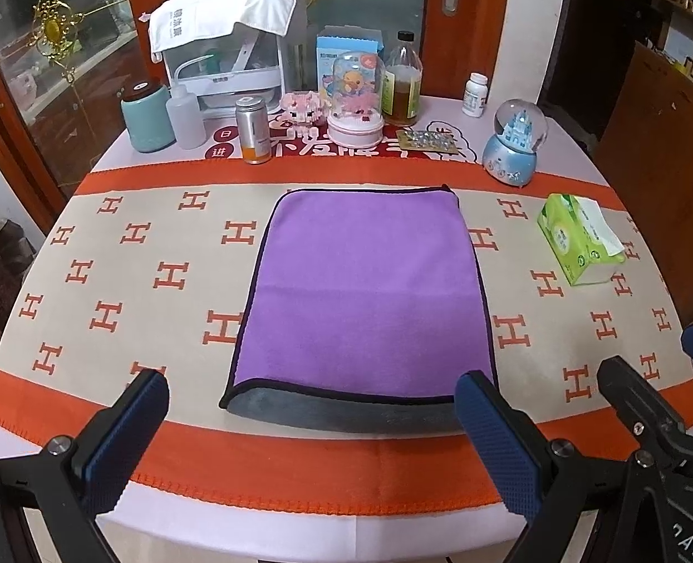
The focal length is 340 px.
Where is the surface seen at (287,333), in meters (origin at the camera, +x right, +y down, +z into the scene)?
(-0.065, 0.057, 0.373)

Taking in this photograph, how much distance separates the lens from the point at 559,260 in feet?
1.49

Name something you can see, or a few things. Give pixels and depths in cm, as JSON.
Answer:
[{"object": "green tissue pack", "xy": [579, 238], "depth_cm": 41.0}, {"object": "purple towel", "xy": [365, 288], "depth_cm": 41.2}, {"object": "table", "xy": [87, 255], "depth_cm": 42.6}, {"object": "metal can", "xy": [254, 130], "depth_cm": 50.3}, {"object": "snow globe", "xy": [516, 140], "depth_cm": 50.6}, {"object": "covered white rack", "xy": [227, 48], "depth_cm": 52.8}]

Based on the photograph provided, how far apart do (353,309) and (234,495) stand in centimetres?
24.1

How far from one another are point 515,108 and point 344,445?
562 mm

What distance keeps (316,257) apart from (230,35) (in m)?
0.48

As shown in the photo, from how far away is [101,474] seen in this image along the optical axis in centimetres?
5.8

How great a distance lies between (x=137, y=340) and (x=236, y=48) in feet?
1.82

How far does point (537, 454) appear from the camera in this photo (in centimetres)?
6.9

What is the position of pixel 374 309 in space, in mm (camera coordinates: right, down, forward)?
(33, 32, 396)

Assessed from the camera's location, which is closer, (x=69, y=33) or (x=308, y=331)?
(x=308, y=331)

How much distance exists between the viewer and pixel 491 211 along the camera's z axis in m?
0.51

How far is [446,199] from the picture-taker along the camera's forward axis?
1.619 ft

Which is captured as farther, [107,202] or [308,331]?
[107,202]

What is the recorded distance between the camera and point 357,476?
11.53 inches

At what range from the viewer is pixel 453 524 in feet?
0.87

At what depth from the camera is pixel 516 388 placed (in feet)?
1.14

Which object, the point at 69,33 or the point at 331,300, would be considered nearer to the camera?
the point at 331,300
